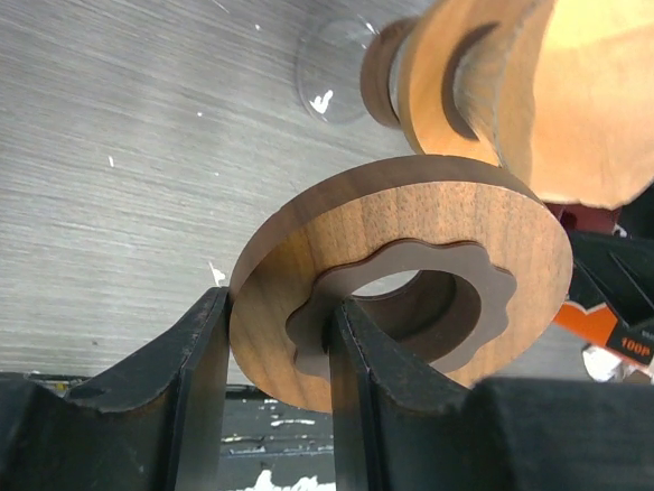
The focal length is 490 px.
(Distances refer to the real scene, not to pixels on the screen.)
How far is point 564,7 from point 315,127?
229 mm

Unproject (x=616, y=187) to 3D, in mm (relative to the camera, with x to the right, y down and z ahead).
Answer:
(125, -25, 221)

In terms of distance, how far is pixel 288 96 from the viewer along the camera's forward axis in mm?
364

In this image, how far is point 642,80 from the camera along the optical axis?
7.92 inches

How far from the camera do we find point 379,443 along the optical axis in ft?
0.233

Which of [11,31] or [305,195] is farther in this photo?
[11,31]

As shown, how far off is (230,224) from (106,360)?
0.469 ft

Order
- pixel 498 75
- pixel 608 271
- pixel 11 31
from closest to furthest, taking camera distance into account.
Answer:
pixel 498 75
pixel 11 31
pixel 608 271

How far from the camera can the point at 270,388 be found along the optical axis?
15.2cm

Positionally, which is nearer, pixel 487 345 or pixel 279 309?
pixel 279 309

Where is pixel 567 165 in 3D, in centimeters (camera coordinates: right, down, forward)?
(9.4, -3.2, 19.8)

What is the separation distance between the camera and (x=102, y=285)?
1.122 feet

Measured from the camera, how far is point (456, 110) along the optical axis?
0.832ft

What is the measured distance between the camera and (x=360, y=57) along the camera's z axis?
0.383 metres

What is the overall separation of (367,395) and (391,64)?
0.750 feet

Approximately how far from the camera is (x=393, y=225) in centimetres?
11.7

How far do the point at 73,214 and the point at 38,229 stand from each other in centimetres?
2.4

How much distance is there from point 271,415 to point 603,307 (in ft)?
1.192

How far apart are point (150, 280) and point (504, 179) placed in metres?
0.301

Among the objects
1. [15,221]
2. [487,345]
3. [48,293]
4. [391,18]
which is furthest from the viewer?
[391,18]

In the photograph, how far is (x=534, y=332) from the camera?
0.158 meters

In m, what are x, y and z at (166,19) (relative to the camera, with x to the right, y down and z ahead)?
(-0.105, -0.147, 0.305)
